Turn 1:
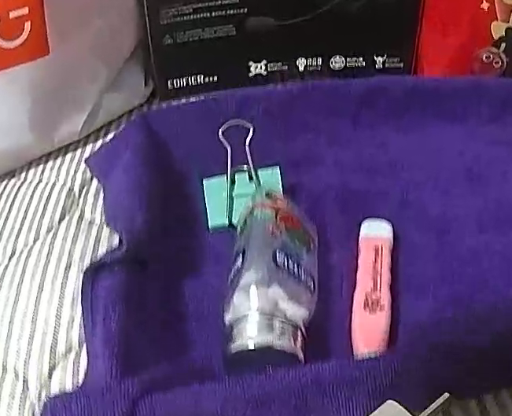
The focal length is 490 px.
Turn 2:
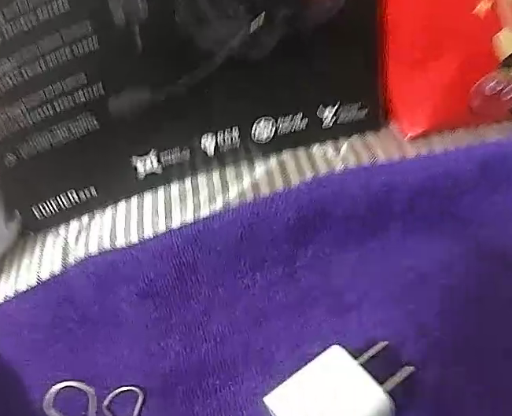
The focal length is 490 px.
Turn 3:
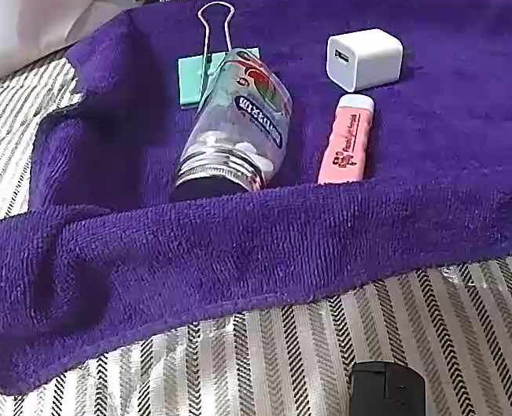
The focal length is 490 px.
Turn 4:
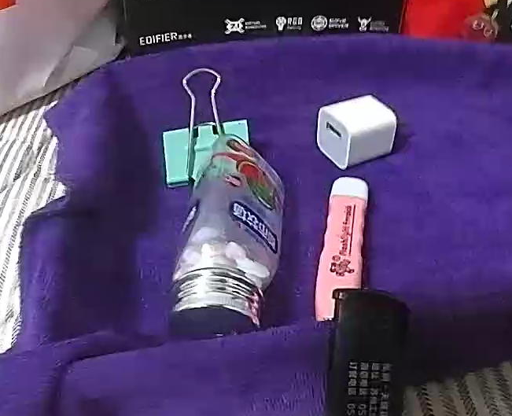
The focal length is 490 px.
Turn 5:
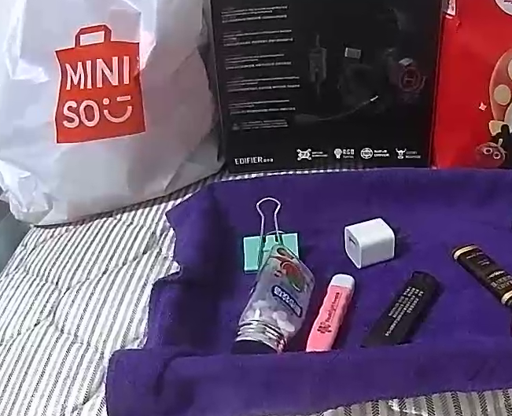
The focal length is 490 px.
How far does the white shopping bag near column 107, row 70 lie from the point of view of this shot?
39.6 centimeters.
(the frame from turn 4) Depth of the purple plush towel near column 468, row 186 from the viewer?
22.6 centimeters.
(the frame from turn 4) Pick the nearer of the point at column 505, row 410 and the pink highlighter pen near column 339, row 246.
The point at column 505, row 410.
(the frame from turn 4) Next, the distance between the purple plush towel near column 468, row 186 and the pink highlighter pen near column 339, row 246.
8.9 centimeters.
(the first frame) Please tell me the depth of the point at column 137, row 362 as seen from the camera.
16.8 centimeters.
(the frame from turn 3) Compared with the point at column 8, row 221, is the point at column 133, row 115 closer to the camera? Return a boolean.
False
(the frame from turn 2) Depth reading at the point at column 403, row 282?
17.8 centimeters.
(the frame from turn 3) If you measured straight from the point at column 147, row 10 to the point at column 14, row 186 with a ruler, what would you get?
13.1 centimeters.
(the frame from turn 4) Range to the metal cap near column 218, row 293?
14.8 centimeters.
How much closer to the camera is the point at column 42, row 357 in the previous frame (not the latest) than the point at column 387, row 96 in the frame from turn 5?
32.6 centimeters.
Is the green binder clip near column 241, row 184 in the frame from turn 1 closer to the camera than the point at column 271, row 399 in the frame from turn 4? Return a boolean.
False
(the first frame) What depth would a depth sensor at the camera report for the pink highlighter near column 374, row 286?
20.0 centimeters.
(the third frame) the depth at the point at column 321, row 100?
23.7 centimeters.
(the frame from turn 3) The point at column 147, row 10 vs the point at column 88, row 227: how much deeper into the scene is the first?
14.6 centimeters.
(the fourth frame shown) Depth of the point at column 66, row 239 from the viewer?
17.0 centimeters.
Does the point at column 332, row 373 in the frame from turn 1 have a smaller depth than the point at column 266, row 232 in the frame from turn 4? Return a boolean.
True
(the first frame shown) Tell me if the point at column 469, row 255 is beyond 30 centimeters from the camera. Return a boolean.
False
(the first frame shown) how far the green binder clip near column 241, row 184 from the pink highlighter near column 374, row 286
9.4 centimeters.
